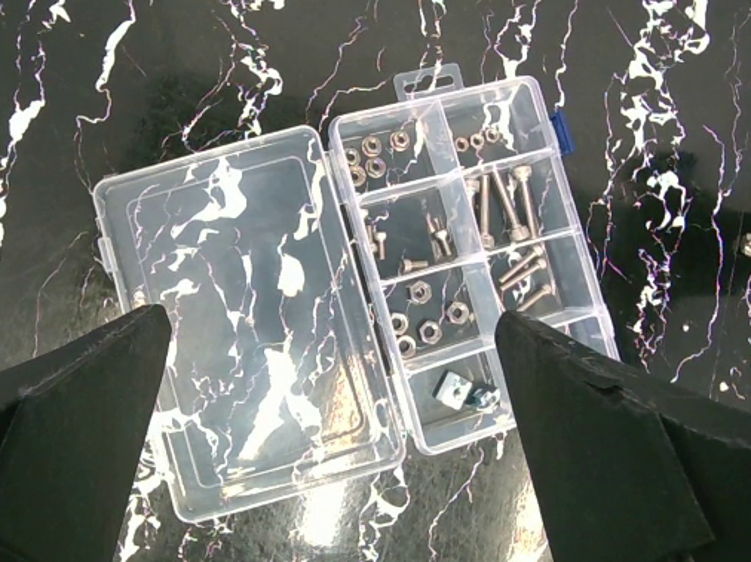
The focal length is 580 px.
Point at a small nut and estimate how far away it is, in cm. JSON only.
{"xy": [419, 291], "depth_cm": 36.5}
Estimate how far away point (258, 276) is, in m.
0.35
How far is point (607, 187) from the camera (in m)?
0.40
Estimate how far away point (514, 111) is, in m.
0.38
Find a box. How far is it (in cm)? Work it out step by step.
Location: (297, 383)
Edges: (307, 128), (404, 453)
Size in pixels = sqrt((404 - 307)**2 + (453 - 128)**2) = 339 px
Actual size ~ 20.6 cm
Distance = focal length * actual size / size in pixels = 580 * 20.6 / 339 = 35.2 cm
